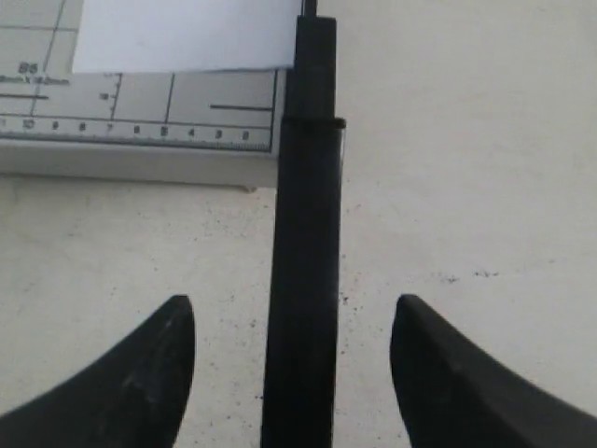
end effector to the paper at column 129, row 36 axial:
9.7 centimetres.
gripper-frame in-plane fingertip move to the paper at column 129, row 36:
6.6 centimetres to the left, then 7.0 centimetres up.
